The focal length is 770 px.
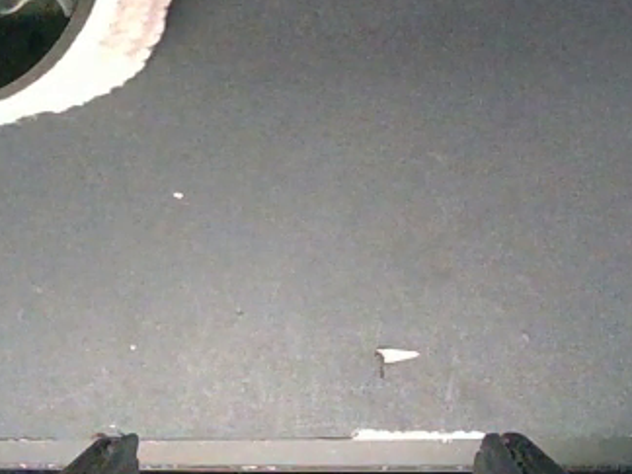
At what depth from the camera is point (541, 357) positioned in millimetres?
260

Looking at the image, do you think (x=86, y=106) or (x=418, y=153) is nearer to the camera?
(x=418, y=153)

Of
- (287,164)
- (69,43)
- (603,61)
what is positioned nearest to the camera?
(69,43)

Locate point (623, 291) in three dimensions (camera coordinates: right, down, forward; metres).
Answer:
(0.100, 0.018, 0.252)

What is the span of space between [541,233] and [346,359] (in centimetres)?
8.0

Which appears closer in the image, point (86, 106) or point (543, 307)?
point (543, 307)

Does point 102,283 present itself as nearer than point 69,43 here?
No

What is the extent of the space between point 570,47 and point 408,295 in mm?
97

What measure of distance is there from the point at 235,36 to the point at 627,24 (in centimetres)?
12.9

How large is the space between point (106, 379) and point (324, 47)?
0.489 ft

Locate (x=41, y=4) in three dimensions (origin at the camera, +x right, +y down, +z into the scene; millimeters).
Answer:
(-86, -73, 234)

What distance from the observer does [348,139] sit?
0.263 m

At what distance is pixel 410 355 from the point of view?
0.880 feet

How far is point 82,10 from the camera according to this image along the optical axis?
20.3 cm

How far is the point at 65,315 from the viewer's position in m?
0.292

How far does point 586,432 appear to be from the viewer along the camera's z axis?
0.260 meters

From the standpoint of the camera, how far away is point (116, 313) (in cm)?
28.8

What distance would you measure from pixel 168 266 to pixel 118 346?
3.8cm

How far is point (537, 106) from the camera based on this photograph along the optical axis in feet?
0.820

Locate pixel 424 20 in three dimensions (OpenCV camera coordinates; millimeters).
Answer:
(36, -72, 253)

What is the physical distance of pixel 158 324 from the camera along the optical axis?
0.285 m

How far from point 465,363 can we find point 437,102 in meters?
0.089

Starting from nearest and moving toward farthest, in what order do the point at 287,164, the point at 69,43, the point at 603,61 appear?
the point at 69,43 → the point at 603,61 → the point at 287,164
